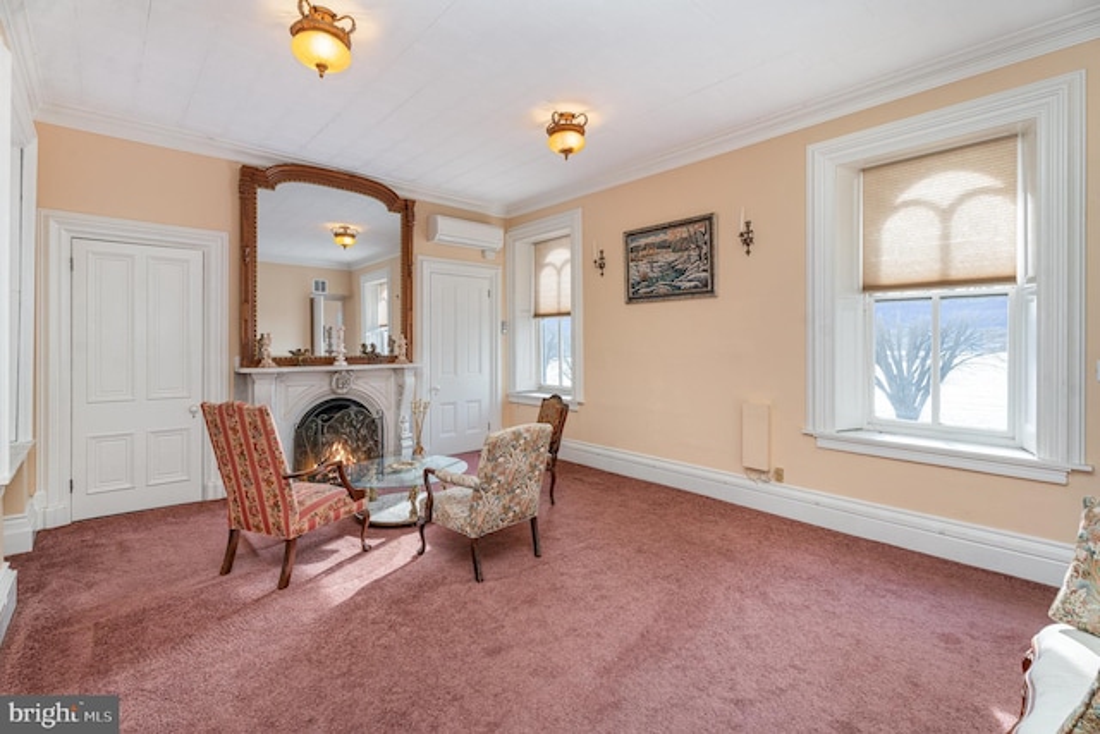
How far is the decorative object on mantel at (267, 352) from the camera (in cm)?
439.5
